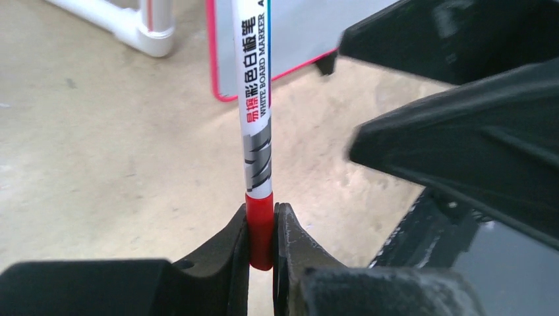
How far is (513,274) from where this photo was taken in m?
0.487

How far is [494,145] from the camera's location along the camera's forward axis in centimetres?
7.5

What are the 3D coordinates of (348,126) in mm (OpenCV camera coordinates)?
(90, -47, 398)

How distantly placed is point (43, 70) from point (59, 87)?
19 millimetres

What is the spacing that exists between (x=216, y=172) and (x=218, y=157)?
1.7 cm

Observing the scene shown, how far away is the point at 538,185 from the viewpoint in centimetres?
8.0

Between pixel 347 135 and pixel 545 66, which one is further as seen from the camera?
pixel 347 135

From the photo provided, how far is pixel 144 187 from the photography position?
0.902 feet

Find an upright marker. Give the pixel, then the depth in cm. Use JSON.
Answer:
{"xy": [256, 99], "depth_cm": 8.5}

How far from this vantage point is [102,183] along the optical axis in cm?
26.1

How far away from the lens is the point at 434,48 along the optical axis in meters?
0.144

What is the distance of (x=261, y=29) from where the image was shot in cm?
7.5

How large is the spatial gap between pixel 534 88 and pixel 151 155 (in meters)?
0.290

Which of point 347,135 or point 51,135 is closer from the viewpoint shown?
point 51,135

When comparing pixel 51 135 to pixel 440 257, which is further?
pixel 440 257

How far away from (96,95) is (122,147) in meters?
0.056

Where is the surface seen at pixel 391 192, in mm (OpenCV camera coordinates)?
(157, 47, 411)

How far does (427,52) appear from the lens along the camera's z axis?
0.476ft
